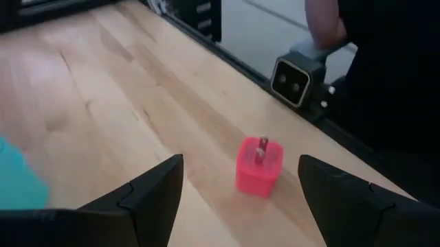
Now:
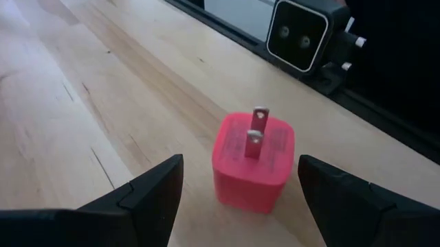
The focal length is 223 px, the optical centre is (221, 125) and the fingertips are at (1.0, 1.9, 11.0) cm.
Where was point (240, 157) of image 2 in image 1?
[252, 163]
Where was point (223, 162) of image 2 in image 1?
[243, 166]
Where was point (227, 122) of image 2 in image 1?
[245, 142]
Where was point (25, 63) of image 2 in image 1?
[100, 92]
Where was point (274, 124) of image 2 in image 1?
[272, 146]
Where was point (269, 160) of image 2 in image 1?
[268, 165]
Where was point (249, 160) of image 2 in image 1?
[256, 165]
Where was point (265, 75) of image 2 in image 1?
[269, 105]
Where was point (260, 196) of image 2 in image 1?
[262, 186]
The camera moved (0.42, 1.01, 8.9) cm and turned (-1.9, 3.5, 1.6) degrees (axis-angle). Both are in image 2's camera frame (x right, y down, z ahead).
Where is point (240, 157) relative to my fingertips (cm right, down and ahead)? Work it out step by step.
Same point in image 1: (252, 163)
Lens distortion: small
With the camera's turn undone = (252, 163) rotated by (1.9, -3.5, -1.6) degrees = (239, 155)
Parallax in y = 155 − 157 = -2 px, too small to triangulate
Depth ≈ 10.3 cm
Right of the camera = (x − centre x) × depth / focal length = (240 − 221) × 10.3 / 223 = 0.9 cm
Down from the camera = (y − centre y) × depth / focal length = (157 − 125) × 10.3 / 223 = 1.5 cm
From the fingertips = (right, down, depth) − fingertips = (0.9, 1.5, 10.3) − (1.0, 1.9, 11.0) = (-0.1, -0.4, -0.7) cm
If I closed now, would that point be between the fingertips? yes
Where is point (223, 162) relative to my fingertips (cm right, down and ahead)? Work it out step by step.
Same point in image 1: (243, 166)
Lens distortion: small
With the camera's turn undone = (243, 166) rotated by (1.9, -3.5, -1.6) degrees = (230, 158)
Parallax in x = 230 − 223 = 7 px, too small to triangulate
Depth ≈ 10.1 cm
Right of the camera = (x − centre x) × depth / focal length = (223 − 221) × 10.1 / 223 = 0.1 cm
Down from the camera = (y − centre y) × depth / focal length = (162 − 125) × 10.1 / 223 = 1.7 cm
From the fingertips = (right, down, depth) − fingertips = (0.1, 1.7, 10.1) − (1.0, 1.9, 11.0) = (-0.9, -0.2, -0.9) cm
If I closed now, would that point be between the fingertips? yes
